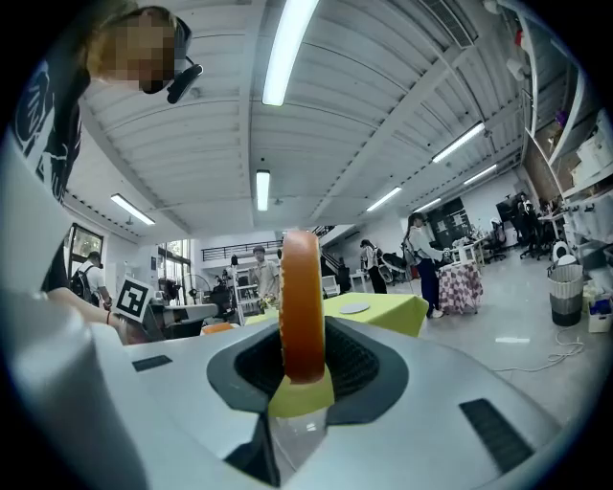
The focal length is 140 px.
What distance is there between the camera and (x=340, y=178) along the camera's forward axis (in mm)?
3002

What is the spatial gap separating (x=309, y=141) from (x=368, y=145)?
40.00 inches

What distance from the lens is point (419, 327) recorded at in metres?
0.587

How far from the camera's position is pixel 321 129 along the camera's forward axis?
179.1cm

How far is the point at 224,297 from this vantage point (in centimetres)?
335.5

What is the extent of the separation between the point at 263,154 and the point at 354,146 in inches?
61.46

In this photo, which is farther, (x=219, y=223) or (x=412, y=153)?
(x=219, y=223)

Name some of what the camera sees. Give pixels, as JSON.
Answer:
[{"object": "plate", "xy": [354, 309]}]

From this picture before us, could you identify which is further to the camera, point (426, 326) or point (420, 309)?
point (426, 326)

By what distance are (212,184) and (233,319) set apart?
3.208 meters

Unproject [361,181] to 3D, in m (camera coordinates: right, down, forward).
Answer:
(1.270, -1.602, 3.275)

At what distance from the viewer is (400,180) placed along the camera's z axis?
335.2 cm

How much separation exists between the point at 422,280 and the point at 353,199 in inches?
120.03

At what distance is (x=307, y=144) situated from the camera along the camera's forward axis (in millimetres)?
2039

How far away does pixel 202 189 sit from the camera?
2354mm

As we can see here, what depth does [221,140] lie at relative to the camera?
5.075 feet

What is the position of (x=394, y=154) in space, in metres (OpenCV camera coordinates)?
(1.710, -1.869, 2.408)

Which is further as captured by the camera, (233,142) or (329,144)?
(329,144)
